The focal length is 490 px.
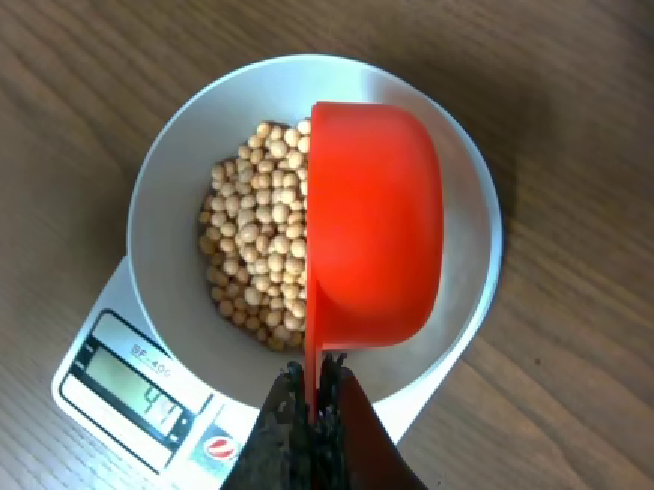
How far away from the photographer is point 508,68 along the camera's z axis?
236mm

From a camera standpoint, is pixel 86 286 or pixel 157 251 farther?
pixel 86 286

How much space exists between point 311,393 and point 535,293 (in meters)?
0.180

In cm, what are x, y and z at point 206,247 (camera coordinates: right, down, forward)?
(-4.9, 0.1, 19.7)

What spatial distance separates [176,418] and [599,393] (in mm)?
197

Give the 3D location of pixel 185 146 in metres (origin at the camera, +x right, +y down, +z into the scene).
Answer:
(-0.051, -0.036, 0.174)

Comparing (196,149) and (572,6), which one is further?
(572,6)

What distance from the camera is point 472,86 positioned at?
237mm

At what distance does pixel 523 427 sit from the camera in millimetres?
234

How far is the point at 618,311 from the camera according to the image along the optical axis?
0.231 metres

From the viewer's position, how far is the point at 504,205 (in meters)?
0.236

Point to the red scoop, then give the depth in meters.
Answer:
(373,224), 0.092 meters

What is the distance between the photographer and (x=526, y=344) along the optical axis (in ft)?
0.768

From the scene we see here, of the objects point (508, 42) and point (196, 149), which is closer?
point (196, 149)

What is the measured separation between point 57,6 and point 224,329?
207 millimetres

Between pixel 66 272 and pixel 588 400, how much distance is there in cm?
26.7

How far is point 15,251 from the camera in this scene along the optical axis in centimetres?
25.6

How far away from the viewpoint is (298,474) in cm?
6.3
